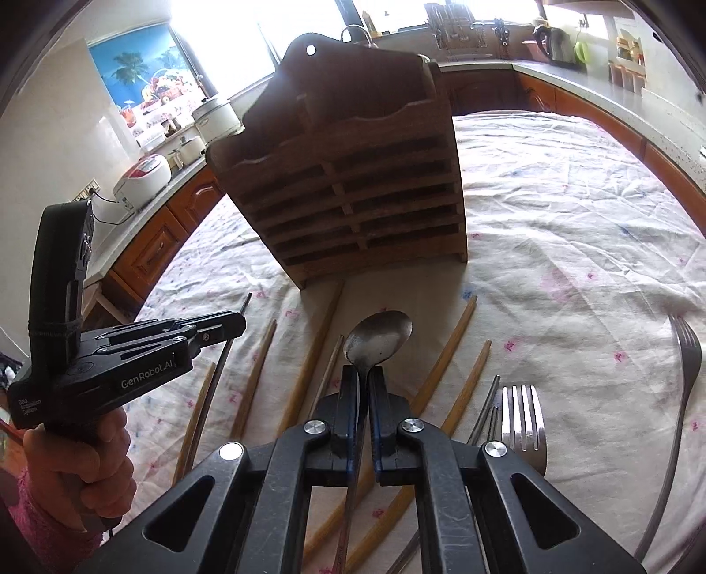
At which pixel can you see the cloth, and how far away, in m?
[574,221], 0.172 m

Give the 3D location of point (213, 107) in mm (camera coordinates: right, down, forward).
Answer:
(-901, -1212, 1181)

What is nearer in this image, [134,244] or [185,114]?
[134,244]

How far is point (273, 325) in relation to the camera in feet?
0.693

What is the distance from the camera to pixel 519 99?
779 mm

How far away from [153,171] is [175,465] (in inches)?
52.43

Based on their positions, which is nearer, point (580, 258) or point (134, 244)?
point (580, 258)

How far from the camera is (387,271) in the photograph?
206mm

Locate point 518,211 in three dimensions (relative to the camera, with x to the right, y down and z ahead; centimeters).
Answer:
(14.0, -8.0, 20.0)

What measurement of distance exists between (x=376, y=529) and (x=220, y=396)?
5.89 inches

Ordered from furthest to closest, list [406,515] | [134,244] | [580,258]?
[134,244] > [580,258] > [406,515]

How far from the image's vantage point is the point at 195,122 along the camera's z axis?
121.6 centimetres

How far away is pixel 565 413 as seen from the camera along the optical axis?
0.337 feet

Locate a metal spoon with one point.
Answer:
(380, 336)

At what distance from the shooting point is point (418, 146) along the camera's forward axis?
128mm

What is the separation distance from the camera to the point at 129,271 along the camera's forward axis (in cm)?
73.9

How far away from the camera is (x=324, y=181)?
0.493 ft

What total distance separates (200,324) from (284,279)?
97mm

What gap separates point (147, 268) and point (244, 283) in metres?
0.910
